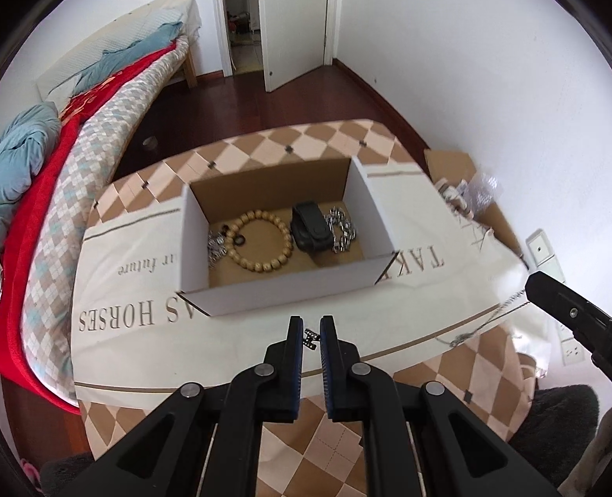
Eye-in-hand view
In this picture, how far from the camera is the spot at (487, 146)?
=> 61.6 centimeters
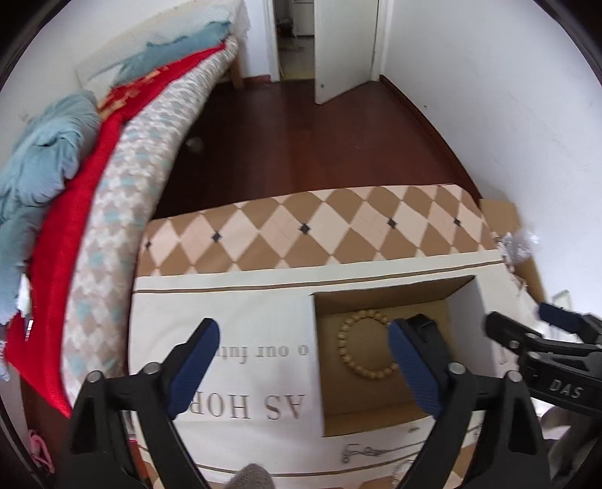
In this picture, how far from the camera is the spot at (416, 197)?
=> 32.3 centimeters
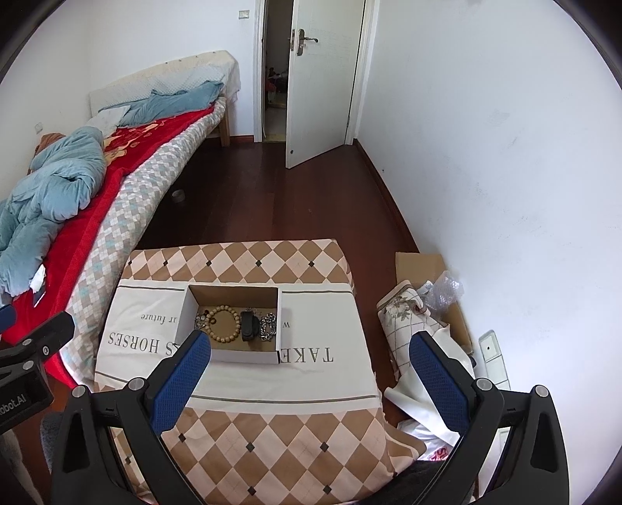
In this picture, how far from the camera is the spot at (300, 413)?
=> 34.5 centimeters
